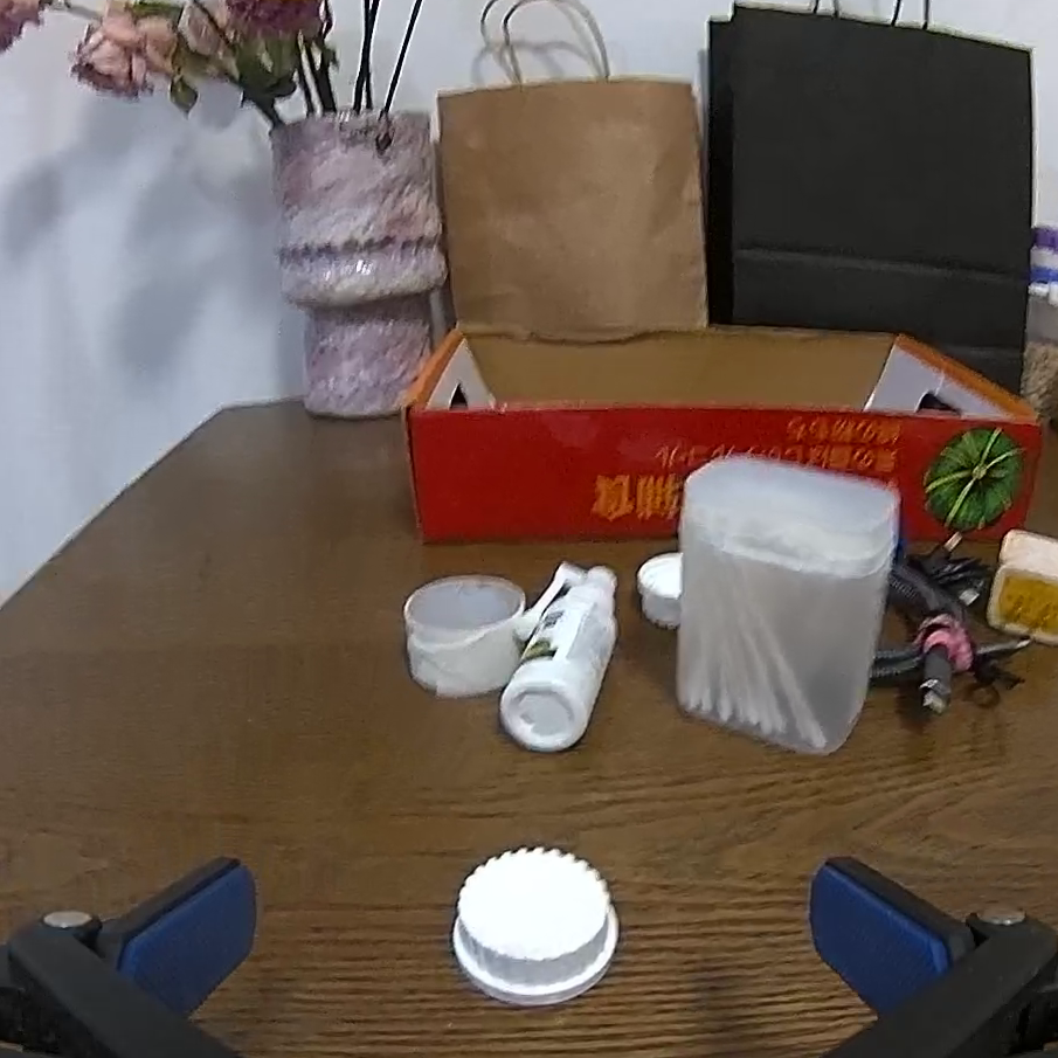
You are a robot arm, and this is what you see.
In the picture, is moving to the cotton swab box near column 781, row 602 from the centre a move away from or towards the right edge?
Towards.

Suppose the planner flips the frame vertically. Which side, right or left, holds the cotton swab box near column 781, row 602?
Right.

